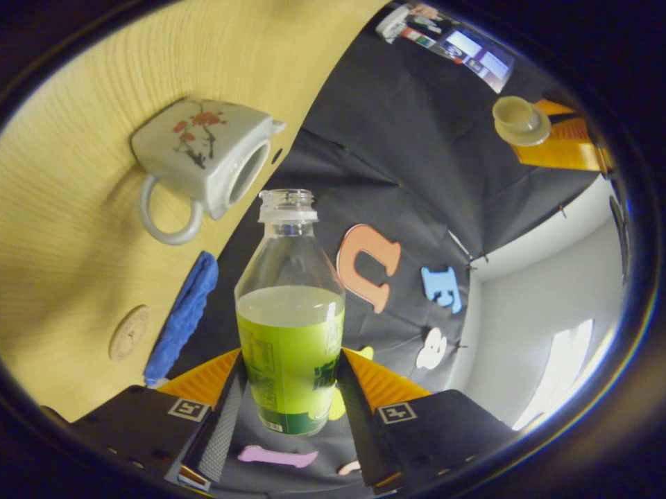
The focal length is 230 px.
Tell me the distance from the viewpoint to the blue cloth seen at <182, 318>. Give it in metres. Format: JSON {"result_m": 0.387}
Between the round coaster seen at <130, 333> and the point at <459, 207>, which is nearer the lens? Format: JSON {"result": "round coaster seen at <130, 333>"}
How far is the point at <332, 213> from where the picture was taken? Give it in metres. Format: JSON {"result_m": 0.848}
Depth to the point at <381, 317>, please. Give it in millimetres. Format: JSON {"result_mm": 852}
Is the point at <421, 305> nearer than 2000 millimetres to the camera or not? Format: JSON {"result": true}
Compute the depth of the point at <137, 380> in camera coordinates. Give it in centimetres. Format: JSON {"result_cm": 24.7}
